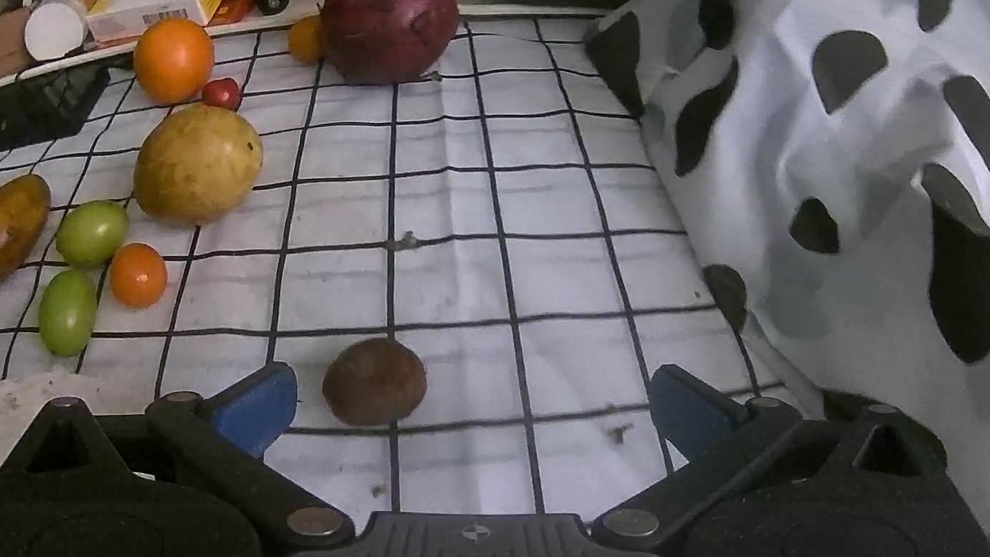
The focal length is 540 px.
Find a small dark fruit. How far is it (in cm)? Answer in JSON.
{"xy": [374, 390], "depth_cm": 16.8}
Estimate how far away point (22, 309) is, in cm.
19.5
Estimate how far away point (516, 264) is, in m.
0.219
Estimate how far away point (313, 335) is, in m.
0.197
